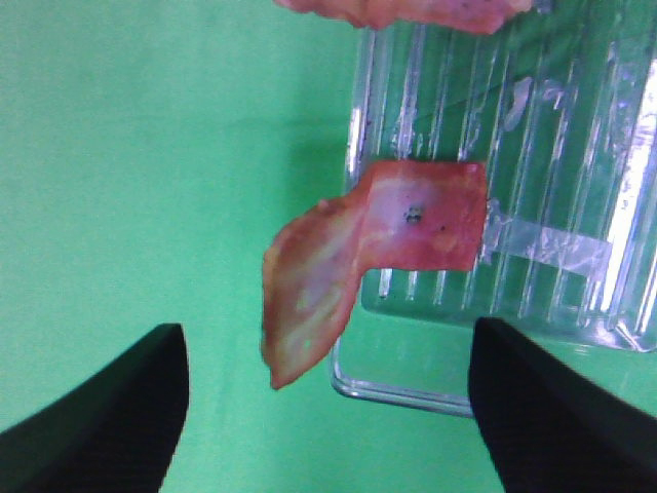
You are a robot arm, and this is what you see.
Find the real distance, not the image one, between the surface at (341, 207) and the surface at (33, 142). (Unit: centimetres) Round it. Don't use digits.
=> fifteen centimetres
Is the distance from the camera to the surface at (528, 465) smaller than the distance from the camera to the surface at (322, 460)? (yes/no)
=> yes
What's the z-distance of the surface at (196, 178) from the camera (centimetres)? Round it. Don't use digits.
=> twenty-one centimetres
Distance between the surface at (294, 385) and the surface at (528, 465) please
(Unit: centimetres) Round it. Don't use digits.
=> fourteen centimetres
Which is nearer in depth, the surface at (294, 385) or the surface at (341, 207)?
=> the surface at (341, 207)
